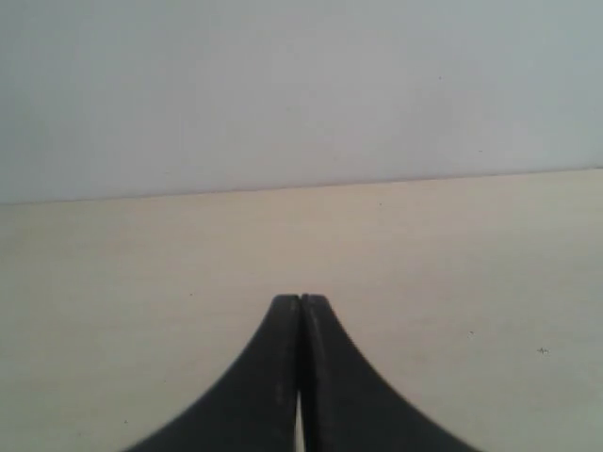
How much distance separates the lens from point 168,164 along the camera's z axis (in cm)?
66.8

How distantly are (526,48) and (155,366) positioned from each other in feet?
2.154

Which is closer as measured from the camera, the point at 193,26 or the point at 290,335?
the point at 290,335

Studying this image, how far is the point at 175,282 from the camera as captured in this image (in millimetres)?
486

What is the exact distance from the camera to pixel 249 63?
620mm

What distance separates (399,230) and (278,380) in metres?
0.533

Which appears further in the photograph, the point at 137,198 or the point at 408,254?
the point at 137,198

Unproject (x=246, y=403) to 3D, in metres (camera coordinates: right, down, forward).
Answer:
(-0.008, 0.030, 0.070)

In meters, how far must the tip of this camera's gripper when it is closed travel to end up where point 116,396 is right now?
0.296

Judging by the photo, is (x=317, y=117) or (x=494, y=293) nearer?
(x=494, y=293)

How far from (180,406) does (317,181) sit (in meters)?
0.442

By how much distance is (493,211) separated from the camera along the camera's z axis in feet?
2.133

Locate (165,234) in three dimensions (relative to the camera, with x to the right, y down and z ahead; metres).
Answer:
(-0.167, 0.037, 0.576)

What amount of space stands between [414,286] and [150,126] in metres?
0.405

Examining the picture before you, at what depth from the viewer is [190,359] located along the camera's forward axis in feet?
1.278

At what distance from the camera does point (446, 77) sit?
68.8 centimetres

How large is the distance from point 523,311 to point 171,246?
0.385m

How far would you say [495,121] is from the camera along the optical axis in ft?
2.437

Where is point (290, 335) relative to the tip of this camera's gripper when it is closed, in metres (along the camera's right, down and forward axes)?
(-0.003, -0.006, -0.027)

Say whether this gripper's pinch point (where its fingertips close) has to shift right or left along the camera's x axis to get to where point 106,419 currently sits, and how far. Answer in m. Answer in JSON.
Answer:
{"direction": "left", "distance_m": 0.140}

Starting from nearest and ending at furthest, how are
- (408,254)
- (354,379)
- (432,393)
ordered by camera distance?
(354,379)
(432,393)
(408,254)

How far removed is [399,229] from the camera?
1.957 feet

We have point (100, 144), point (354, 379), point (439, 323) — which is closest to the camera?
point (354, 379)

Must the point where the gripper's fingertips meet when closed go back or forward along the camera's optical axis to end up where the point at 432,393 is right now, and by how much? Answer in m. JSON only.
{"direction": "forward", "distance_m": 0.242}

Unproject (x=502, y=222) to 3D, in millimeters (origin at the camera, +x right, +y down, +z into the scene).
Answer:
(269, 24, 618)

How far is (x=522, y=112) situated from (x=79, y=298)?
68.1 centimetres

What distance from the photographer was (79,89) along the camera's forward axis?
595mm
